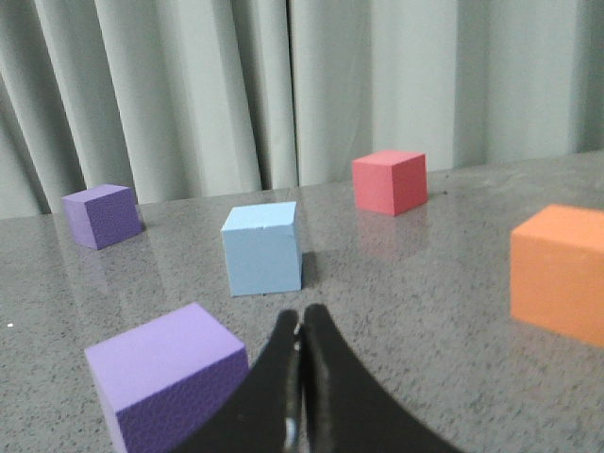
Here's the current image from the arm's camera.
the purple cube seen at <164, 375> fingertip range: 116 mm.
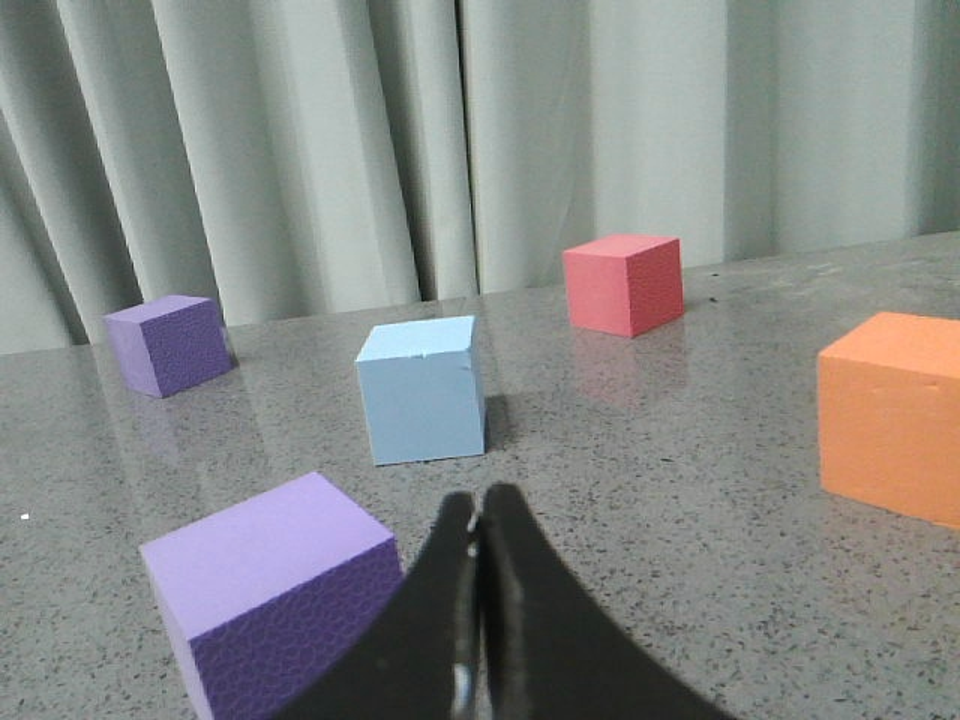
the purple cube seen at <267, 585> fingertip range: 112 mm.
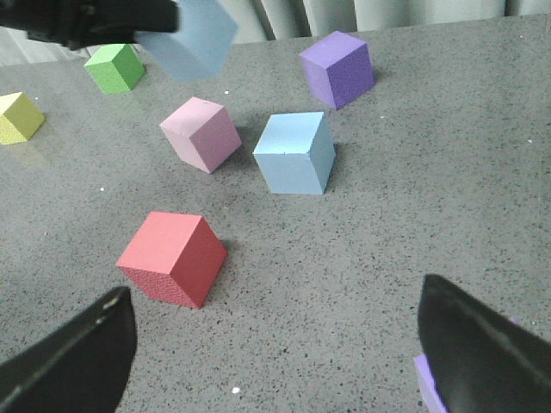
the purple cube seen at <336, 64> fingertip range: 416 mm.
